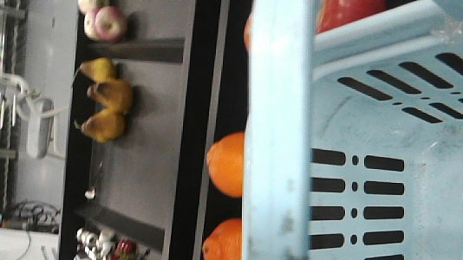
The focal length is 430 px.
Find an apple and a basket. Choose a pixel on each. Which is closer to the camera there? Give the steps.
Apple: pixel (110, 22), depth ≈ 104.2 cm
Basket: pixel (430, 197), depth ≈ 31.6 cm
Comparison: 31.6 < 104.2
Closer: basket
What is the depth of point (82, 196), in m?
1.282
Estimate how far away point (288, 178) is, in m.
0.084
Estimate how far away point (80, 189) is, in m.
1.277
